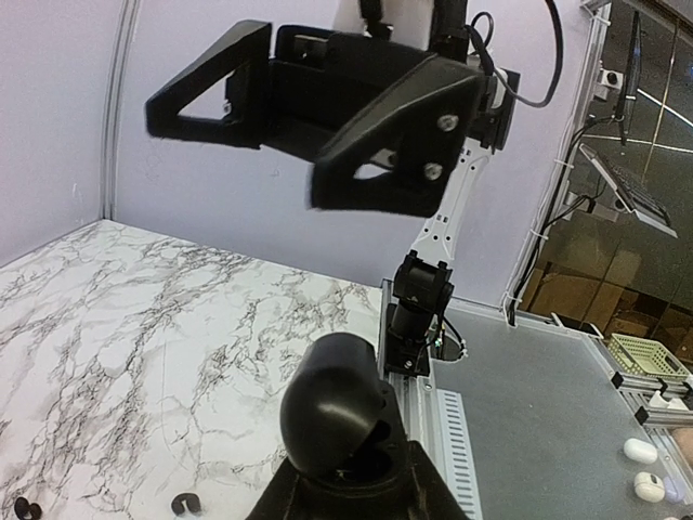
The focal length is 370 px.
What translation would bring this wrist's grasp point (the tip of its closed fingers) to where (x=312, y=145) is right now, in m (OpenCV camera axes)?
(-0.021, -0.113, 0.081)

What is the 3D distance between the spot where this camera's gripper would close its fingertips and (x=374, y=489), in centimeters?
2.9

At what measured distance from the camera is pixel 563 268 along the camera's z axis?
246.4 cm

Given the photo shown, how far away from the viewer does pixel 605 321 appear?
2.58 meters

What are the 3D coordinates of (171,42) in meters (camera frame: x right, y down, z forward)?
(-0.411, -0.508, 0.651)

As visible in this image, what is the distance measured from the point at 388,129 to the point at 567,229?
2.75m

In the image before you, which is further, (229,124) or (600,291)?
(600,291)

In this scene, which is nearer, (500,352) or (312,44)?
(312,44)

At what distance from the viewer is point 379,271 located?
0.80 metres

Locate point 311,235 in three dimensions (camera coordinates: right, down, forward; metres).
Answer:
(-0.090, -0.069, 0.782)

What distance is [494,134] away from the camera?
0.48 metres

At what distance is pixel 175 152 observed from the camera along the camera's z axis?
29.33 inches

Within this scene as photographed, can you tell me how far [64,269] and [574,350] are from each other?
1044 millimetres

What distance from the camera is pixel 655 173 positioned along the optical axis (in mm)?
2092

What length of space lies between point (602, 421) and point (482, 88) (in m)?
0.61

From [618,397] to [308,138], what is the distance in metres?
0.72

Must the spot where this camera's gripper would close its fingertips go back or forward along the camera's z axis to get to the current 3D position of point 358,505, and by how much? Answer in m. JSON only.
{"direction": "back", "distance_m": 0.031}

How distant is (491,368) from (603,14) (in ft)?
2.47

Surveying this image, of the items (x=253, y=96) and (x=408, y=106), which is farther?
(x=253, y=96)

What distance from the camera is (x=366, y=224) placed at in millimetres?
761

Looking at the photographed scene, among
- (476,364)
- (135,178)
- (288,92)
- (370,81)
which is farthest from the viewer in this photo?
(135,178)

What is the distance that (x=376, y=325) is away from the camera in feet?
2.03

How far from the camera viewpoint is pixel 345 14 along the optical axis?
0.506 ft

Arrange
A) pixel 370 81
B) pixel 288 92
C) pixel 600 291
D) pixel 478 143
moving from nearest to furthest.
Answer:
pixel 370 81 < pixel 288 92 < pixel 478 143 < pixel 600 291

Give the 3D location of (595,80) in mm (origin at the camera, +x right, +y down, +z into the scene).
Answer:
(498, -384, 572)

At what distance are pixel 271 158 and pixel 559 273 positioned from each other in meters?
2.48

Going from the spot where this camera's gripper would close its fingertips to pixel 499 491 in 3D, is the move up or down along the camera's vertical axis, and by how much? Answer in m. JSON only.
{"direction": "down", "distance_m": 0.204}
